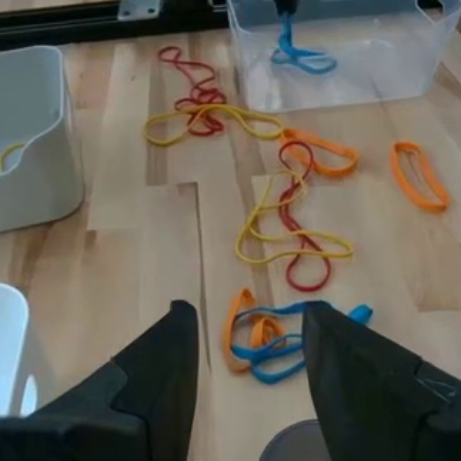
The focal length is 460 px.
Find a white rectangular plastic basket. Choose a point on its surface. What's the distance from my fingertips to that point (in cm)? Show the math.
Where the fingertips would meet: at (252, 320), depth ~ 11.0 cm
White rectangular plastic basket: at (363, 22), depth ~ 54.3 cm
Forward = object depth - fingertip depth = 54.3 - 11.0 = 43.3 cm
Right of the fingertips ~ 17.2 cm
Down from the fingertips ~ -27.7 cm
Total distance = sqrt(forward**2 + right**2 + down**2) = sqrt(43.3**2 + 17.2**2 + (-27.7)**2) = 54.2 cm
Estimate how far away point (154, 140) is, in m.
0.42
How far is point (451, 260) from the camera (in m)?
0.31
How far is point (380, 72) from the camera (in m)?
0.42
